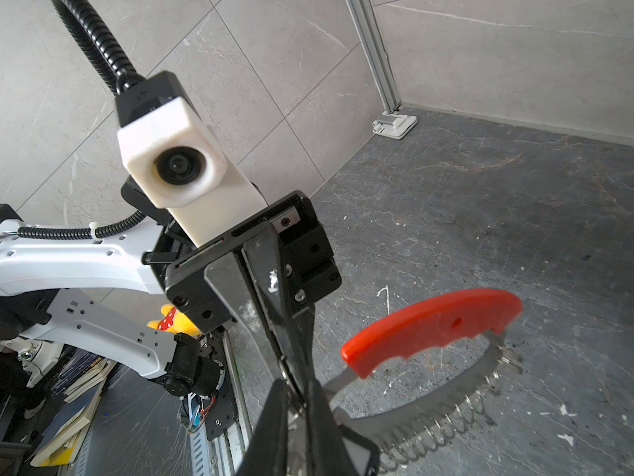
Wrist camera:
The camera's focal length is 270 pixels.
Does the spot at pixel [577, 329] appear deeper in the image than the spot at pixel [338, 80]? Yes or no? no
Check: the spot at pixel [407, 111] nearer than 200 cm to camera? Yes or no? yes
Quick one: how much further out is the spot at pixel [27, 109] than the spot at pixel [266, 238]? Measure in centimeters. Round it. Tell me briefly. Depth difference is 31 cm.
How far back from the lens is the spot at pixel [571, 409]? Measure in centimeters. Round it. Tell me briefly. It's about 30 cm away.
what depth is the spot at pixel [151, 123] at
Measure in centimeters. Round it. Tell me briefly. The spot at pixel [151, 123] sits about 10 cm away.
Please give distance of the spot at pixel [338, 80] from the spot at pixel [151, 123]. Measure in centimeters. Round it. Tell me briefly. Estimated: 72 cm.
